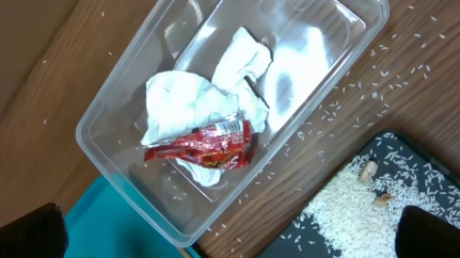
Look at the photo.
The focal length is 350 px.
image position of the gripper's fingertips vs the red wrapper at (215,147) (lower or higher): lower
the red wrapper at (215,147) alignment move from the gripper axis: 1.9 cm to the left / 15.6 cm down
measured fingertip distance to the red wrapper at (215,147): 32.1 cm
